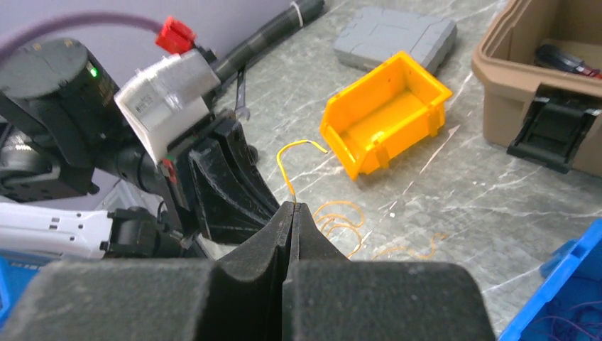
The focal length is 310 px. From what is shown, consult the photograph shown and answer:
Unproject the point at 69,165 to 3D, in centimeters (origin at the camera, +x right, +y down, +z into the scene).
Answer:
(-19.7, -0.3, 25.3)

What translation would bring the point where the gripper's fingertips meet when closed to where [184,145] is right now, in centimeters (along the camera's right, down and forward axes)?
(-7.7, -3.4, 5.8)

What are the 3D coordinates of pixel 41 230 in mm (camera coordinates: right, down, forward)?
(-349, 81, 401)

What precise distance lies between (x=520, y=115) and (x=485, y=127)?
0.230ft

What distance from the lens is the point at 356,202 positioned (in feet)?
1.597

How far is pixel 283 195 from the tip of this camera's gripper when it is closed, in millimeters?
399

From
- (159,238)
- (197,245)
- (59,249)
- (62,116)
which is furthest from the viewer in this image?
(197,245)

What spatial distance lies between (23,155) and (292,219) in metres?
0.258

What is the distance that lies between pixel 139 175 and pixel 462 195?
15.69 inches

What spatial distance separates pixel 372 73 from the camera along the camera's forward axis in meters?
0.485

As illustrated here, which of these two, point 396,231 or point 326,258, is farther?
point 396,231

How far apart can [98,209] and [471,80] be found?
84.3 cm

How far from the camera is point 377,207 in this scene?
46.9 centimetres

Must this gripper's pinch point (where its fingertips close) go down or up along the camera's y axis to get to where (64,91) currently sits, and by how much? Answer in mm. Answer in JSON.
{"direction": "up", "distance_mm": 68}

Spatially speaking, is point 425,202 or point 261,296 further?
point 425,202

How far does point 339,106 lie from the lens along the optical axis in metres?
0.502

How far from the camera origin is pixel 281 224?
0.109m

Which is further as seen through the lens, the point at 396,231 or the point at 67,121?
the point at 396,231

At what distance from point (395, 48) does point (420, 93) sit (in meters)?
0.098

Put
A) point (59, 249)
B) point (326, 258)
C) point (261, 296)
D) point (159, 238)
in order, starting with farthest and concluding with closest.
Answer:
point (159, 238) > point (59, 249) > point (326, 258) > point (261, 296)

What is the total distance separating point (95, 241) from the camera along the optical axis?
0.431 meters

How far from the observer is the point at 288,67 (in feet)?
2.268

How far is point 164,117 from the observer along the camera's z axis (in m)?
0.179

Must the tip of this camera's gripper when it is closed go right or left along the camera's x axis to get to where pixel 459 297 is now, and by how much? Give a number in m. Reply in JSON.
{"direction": "right", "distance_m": 0.021}

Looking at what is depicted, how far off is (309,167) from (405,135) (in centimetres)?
17.6

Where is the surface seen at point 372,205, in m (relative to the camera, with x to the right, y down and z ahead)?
(0.101, 0.056, 0.474)

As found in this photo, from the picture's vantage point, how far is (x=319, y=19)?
720mm
